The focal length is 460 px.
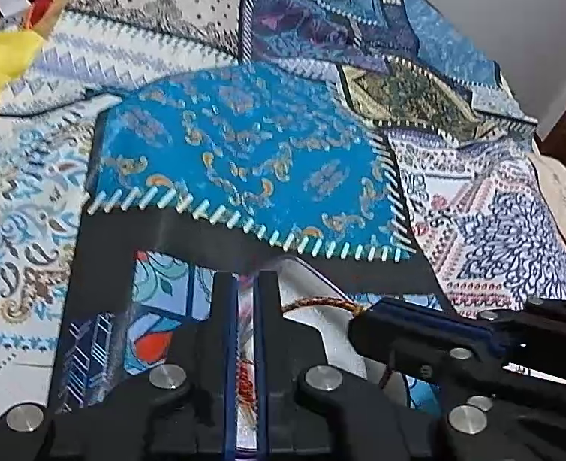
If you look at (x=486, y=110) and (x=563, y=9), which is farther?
(x=563, y=9)

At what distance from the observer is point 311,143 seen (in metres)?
0.335

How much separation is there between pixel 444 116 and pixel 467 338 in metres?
0.461

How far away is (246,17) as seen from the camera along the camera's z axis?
1.883 ft

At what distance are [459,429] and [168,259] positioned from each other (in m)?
0.180

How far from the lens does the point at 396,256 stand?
30.8cm

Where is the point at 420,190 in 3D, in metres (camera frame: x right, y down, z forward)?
(0.113, -0.031, 0.366)

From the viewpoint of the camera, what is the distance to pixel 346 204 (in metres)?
0.318

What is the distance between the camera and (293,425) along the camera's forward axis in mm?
75

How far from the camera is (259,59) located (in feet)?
1.848

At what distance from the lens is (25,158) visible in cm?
23.6

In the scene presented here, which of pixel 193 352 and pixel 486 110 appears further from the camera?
pixel 486 110

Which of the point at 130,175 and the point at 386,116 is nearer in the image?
the point at 130,175

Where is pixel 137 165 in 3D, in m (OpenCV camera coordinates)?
(-0.081, -0.036, 0.249)

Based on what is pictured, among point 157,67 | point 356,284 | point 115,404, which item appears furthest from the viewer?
point 157,67

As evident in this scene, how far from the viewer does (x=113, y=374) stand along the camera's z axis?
180 mm

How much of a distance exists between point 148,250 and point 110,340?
52 mm

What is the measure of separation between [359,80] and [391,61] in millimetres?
90

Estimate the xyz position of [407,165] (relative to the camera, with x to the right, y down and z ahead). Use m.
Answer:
(0.104, -0.052, 0.372)

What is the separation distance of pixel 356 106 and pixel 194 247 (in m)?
0.299

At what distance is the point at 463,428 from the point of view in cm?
6.8

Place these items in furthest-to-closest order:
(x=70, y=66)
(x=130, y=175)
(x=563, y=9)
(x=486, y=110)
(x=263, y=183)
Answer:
(x=563, y=9), (x=486, y=110), (x=70, y=66), (x=263, y=183), (x=130, y=175)
